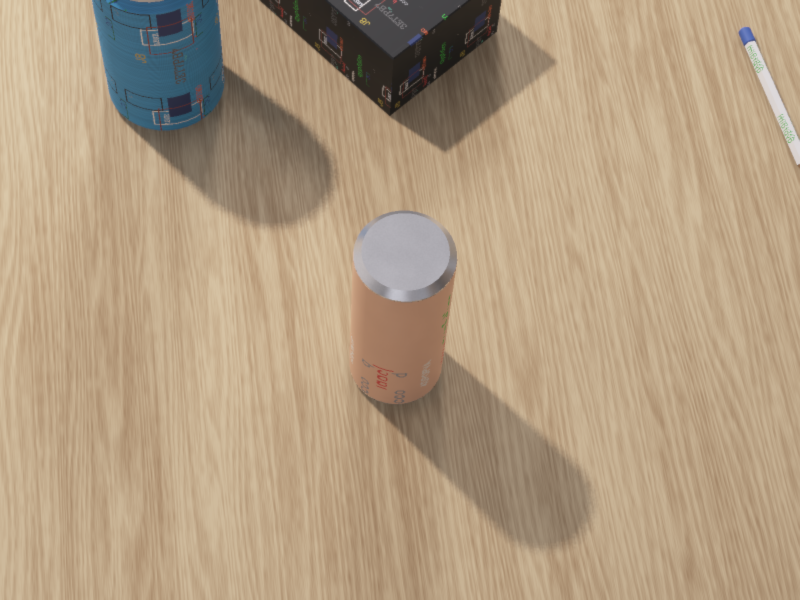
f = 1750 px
1. What does the can at x=400, y=305 measure across?
51 millimeters
2. depth from camera for the can at x=400, y=305
879 millimeters
